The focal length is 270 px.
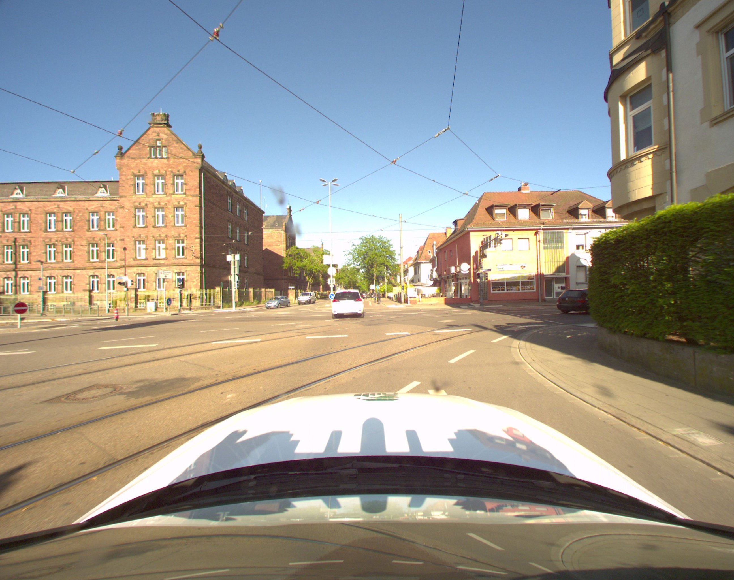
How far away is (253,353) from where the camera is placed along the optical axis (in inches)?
273

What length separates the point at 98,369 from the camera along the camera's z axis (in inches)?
224

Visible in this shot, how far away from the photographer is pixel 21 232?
33627mm

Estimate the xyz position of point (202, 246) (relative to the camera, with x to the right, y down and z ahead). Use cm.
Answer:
(-2042, -497, 3302)

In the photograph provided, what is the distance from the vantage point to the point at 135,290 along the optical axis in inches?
1200

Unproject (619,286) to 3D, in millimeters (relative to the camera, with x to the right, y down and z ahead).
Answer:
(4581, -30, 5095)

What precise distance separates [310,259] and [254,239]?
19994mm

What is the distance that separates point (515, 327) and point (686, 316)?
6985 millimetres

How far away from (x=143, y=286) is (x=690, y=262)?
45.8 metres

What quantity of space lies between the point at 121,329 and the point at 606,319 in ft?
59.2

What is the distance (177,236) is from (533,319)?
121 feet

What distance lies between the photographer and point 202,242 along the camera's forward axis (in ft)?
108

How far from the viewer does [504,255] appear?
27430mm

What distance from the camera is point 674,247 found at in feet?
13.2

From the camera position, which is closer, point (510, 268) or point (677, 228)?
point (677, 228)

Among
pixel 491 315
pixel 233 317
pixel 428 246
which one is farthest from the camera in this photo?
pixel 428 246

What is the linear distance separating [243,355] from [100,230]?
4122 centimetres

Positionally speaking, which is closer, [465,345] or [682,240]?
[682,240]

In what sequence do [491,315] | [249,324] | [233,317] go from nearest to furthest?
[249,324]
[491,315]
[233,317]

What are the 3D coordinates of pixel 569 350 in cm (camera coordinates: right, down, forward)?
(457, 141, 637)

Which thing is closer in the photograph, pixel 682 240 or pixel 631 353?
pixel 682 240

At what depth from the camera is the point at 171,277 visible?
30113 millimetres

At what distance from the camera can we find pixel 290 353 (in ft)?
22.8
